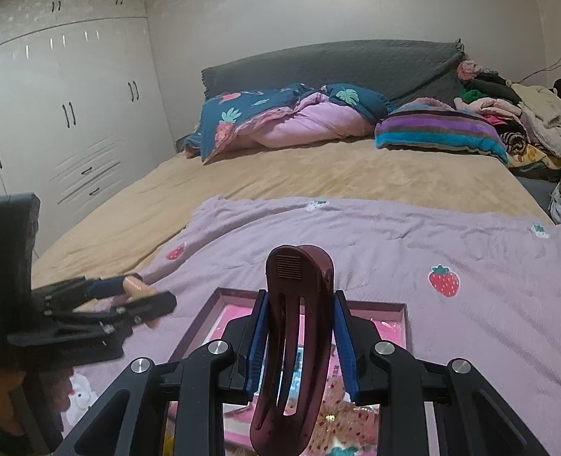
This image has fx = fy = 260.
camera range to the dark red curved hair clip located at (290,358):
10.6 centimeters
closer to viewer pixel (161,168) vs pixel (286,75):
pixel (161,168)
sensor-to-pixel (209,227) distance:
64.1 centimeters
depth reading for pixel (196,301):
44.1 centimeters
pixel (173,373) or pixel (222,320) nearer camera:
pixel (173,373)
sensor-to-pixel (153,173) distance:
142.6 centimeters
